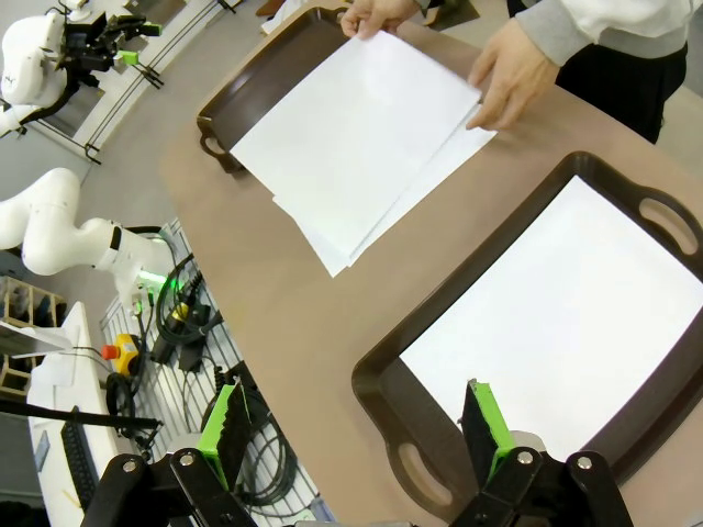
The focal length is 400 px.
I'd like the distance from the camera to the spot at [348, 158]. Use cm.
About 56.0 cm.
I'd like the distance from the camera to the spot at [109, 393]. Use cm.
About 88.4 cm.
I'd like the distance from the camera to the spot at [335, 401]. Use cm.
About 47.1 cm.
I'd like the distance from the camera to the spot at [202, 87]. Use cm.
About 274.8 cm.
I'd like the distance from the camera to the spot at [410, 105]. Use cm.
About 53.7 cm.
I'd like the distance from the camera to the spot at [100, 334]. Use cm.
About 107.5 cm.
